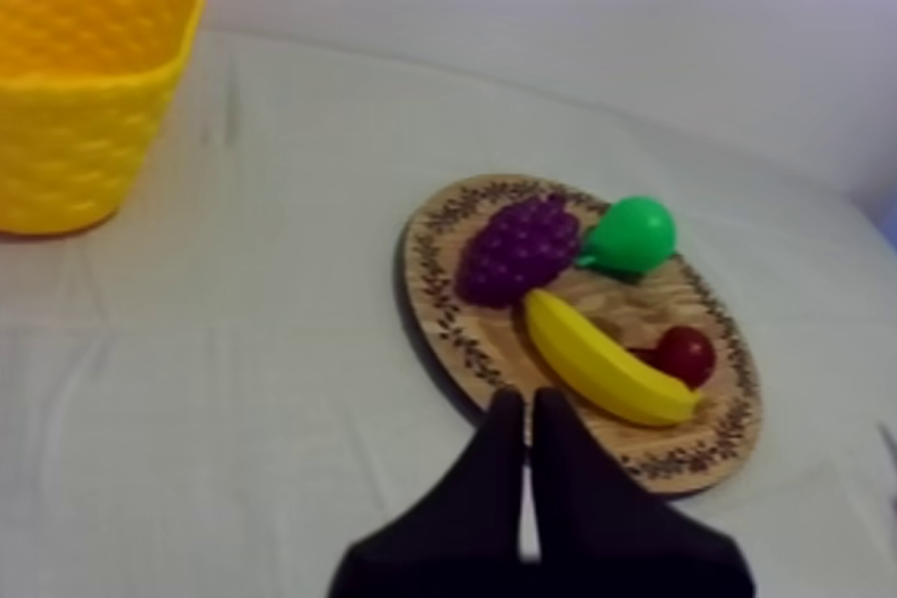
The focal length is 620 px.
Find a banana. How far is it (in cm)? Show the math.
Location: (606, 374)
Opposite edges: (525, 316), (681, 421)
Size in the image = √((681 − 525)² + (421 − 316)²) = 188 px
True size ≈ 12.9 cm
Distance from the camera = focal length × true size / size in the image = 620 × 12.9 / 188 = 42.5 cm
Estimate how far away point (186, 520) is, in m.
0.236
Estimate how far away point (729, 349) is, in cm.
52.9
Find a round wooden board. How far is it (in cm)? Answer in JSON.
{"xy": [681, 457], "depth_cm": 40.1}
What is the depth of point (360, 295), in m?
0.392
